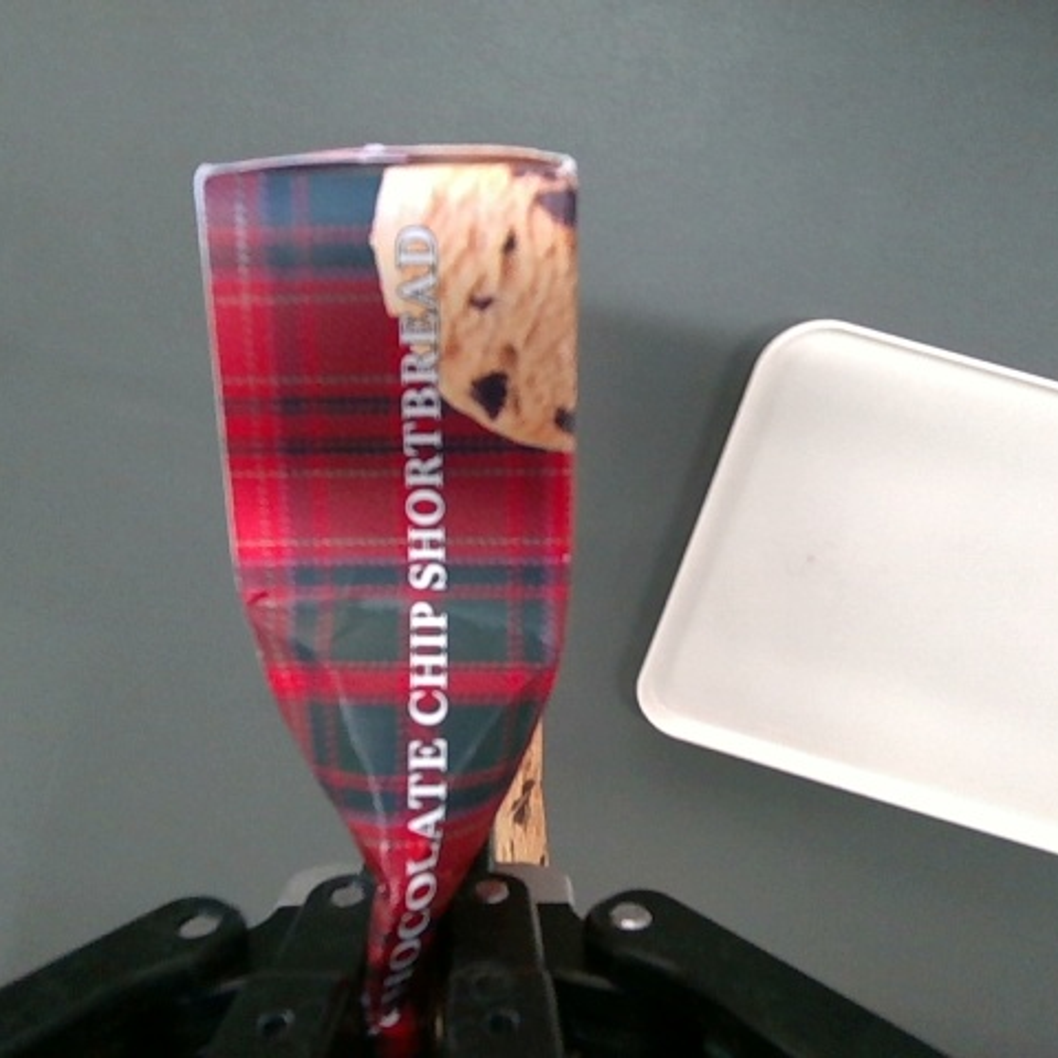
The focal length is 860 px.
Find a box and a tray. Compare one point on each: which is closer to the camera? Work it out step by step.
Box: pixel (404, 554), depth ≈ 10.3 cm
Tray: pixel (931, 598), depth ≈ 48.3 cm
Comparison: 10.3 < 48.3
Closer: box
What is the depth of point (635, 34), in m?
0.402
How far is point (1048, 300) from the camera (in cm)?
41.7
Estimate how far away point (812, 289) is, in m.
0.432
